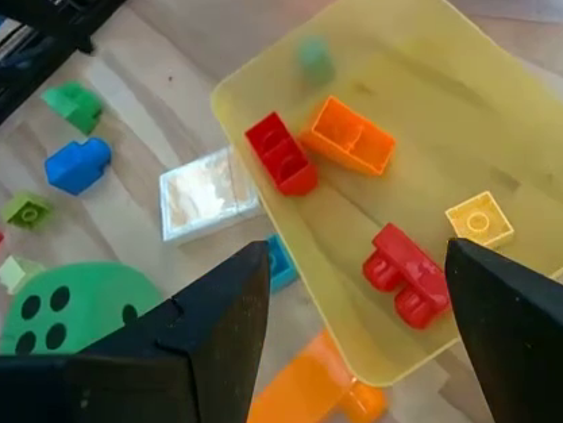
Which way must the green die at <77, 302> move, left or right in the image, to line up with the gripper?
right
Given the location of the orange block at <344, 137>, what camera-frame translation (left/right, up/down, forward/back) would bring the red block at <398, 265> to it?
left 3.2 cm, then up 8.7 cm, then forward 5.1 cm
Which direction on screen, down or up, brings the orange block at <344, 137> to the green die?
down
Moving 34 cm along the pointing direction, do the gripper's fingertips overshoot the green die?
yep
